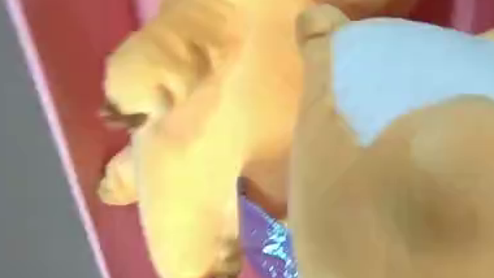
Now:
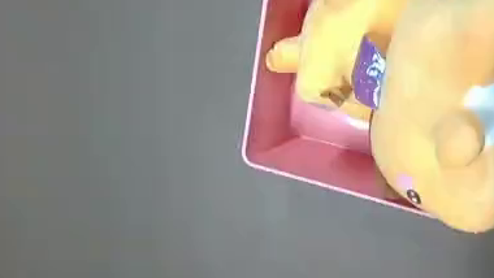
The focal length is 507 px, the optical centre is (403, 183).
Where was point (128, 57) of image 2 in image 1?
out of view
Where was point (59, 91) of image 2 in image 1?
out of view
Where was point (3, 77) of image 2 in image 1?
out of view
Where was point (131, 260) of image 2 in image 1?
out of view
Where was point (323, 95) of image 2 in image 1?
out of view
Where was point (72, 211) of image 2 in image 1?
out of view
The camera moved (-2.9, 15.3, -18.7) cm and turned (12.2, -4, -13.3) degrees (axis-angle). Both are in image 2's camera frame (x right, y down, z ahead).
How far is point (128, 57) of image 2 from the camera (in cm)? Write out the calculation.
Match in image 1: out of view, so can't triangulate
Depth ≈ 59.6 cm
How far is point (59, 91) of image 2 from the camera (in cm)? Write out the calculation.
Match in image 1: out of view, so can't triangulate
Depth ≈ 62.1 cm
